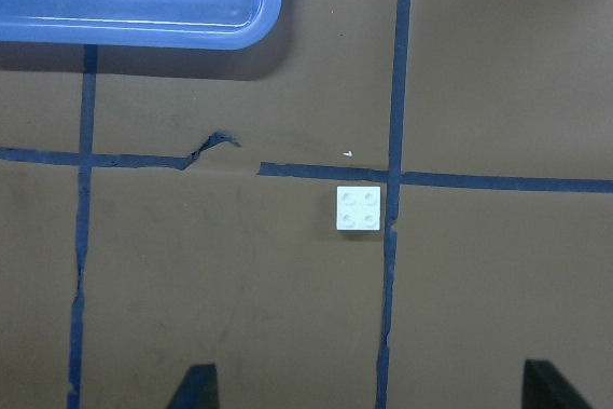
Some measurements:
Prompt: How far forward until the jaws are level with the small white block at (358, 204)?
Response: The forward distance from the fingertips along the gripper's axis to the small white block at (358, 204) is 20.9 cm.

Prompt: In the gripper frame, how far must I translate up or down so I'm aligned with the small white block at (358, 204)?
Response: In the gripper frame, the vertical correction needed to align with the small white block at (358, 204) is 2.7 cm up.

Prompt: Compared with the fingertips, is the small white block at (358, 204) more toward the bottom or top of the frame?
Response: The small white block at (358, 204) is nearer the top of the frame than the fingertips.

